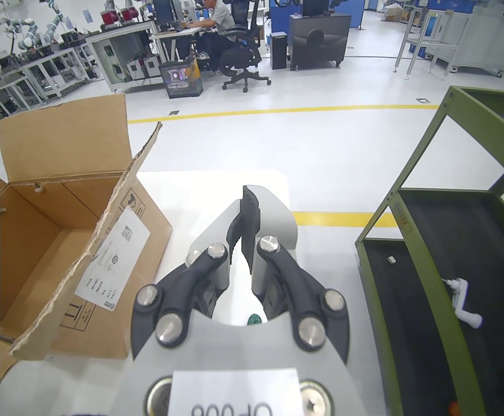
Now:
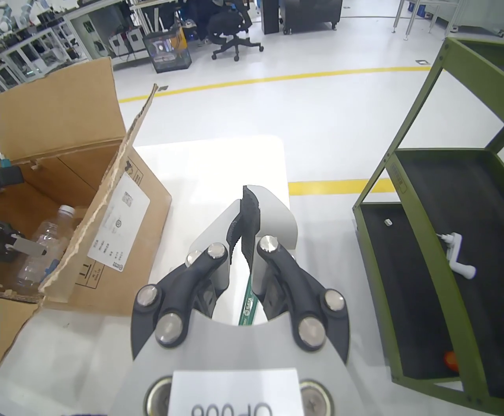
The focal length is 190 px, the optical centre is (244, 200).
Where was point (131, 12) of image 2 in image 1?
[150, 41]
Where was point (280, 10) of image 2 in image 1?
[288, 47]
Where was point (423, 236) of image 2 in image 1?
[428, 280]
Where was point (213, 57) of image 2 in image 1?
[223, 87]
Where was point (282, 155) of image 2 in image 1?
[286, 191]
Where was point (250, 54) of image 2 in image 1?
[258, 86]
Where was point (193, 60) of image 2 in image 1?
[205, 89]
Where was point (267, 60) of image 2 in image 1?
[274, 92]
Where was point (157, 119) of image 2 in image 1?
[165, 141]
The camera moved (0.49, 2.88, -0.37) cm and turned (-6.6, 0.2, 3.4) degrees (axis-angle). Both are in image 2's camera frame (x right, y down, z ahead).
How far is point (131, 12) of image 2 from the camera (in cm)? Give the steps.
Match in image 1: (150, 41)
Lens distortion: too large to triangulate
Depth by eye ≈ 265.9 cm
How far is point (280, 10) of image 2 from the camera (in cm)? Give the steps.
Match in image 1: (288, 47)
Lens distortion: too large to triangulate
Depth by eye ≈ 256.1 cm
